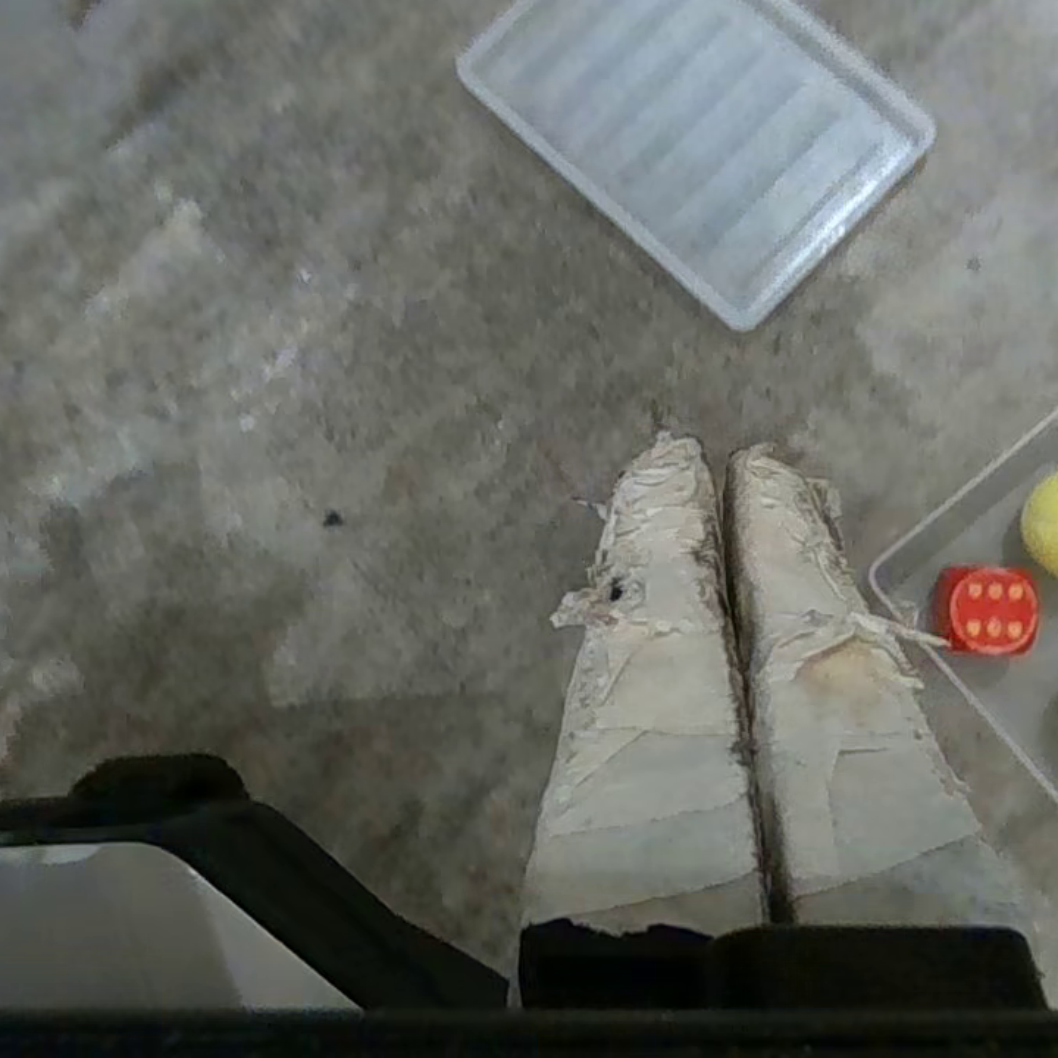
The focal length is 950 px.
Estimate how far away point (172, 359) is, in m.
0.626
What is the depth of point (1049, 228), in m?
0.577
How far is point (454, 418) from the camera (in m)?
0.603
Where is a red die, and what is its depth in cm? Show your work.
Pixel: (980, 597)
Opposite edges: (935, 610), (1038, 610)
Size in the image = 1038 - 935 = 103 px
True size ≈ 5.4 cm
Distance from the camera = focal length * true size / size in the image = 950 * 5.4 / 103 = 49.8 cm
